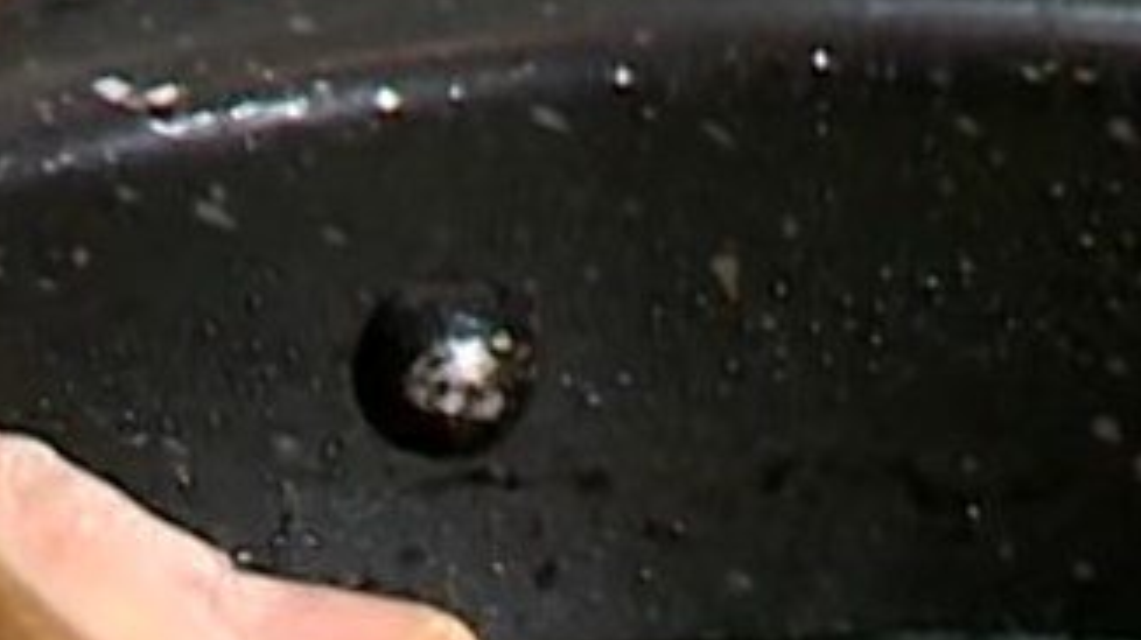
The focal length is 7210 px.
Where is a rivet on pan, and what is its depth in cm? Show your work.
Pixel: (442, 368)
Edges: (358, 393), (530, 344)
Size in pixels = √((530 - 358)² + (393 - 344)²) = 179 px
Actual size ≈ 1.5 cm
Distance from the camera = focal length × actual size / size in pixels = 7210 × 1.5 / 179 = 60.4 cm
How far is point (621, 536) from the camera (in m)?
0.63
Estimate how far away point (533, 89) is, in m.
0.61
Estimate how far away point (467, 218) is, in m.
0.61
